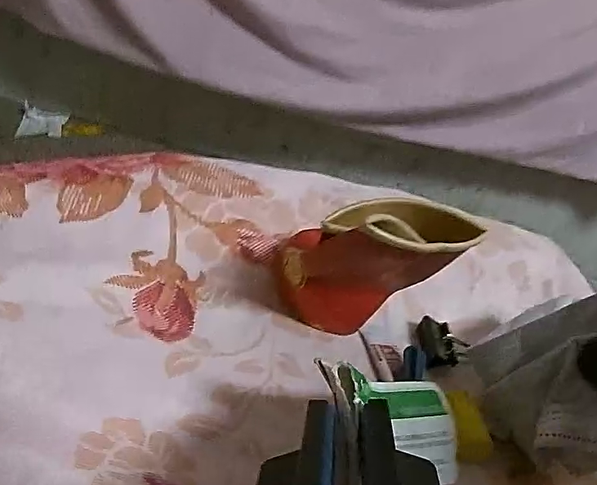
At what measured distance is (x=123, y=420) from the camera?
134mm

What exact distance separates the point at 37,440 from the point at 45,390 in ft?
0.06

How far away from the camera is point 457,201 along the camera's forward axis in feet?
4.10

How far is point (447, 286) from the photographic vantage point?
267 millimetres

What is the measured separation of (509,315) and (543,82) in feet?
2.86

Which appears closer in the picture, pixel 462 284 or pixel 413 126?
pixel 462 284

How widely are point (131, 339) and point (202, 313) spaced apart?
1.32 inches

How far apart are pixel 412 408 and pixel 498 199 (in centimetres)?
120.0

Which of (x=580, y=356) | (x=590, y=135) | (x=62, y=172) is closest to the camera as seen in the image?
(x=580, y=356)

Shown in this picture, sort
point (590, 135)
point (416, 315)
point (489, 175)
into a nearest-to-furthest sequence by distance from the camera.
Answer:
point (416, 315) → point (590, 135) → point (489, 175)

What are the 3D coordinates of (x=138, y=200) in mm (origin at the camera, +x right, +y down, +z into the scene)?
(-73, -20, 222)

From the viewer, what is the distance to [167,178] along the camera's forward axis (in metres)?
0.24

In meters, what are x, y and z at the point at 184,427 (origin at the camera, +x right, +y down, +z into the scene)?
(-0.035, 0.055, 0.142)

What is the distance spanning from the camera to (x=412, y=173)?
1208 mm

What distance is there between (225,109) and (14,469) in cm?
107.6

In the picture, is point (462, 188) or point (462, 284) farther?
point (462, 188)

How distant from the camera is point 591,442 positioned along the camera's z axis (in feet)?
0.50

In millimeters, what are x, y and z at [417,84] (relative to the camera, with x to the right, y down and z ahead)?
(236, -325, 969)

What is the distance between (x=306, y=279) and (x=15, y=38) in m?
1.16

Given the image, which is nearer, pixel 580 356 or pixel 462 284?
pixel 580 356

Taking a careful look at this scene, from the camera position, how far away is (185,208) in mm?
230

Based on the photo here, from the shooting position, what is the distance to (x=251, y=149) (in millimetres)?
1181

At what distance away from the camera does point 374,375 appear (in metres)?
0.20
